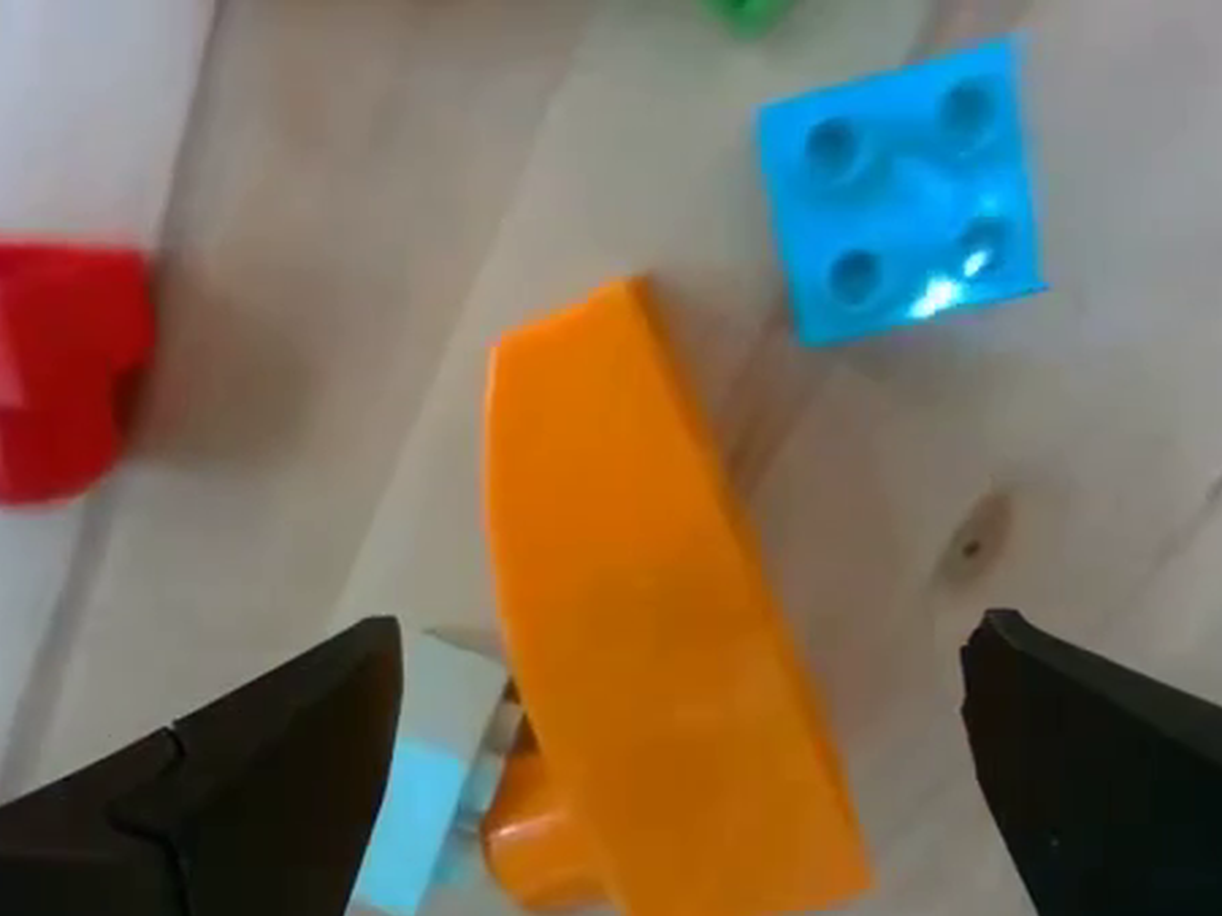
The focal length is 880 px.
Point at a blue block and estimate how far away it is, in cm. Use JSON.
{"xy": [892, 147], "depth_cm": 11.0}
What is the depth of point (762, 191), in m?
0.134
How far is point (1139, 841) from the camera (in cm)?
7.4
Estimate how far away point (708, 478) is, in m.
0.115
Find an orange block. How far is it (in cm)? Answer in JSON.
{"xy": [676, 808], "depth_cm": 12.7}
